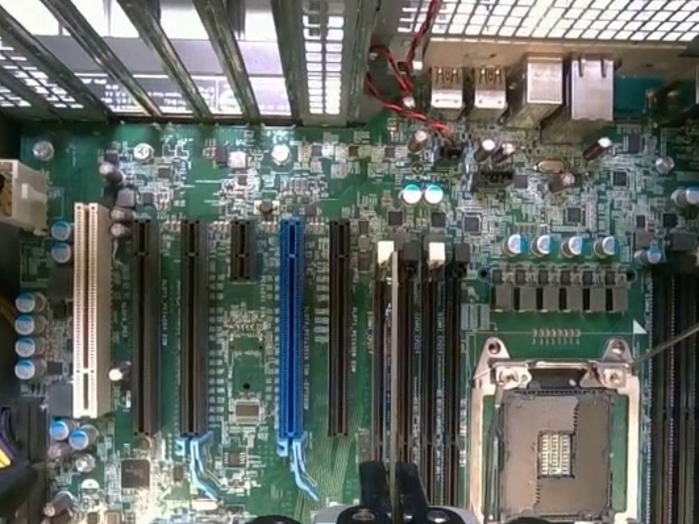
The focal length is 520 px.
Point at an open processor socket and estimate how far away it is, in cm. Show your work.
Position in the image: (554, 443)
Opposite edges: (470, 443), (639, 443)
Apparent size = 639 - 470 = 169 px
Physical size ≈ 7.6 cm
Distance from the camera = focal length × physical size / apparent size = 520 × 7.6 / 169 = 23.4 cm
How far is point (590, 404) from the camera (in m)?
0.226
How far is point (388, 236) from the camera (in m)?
0.224
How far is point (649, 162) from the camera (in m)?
0.229
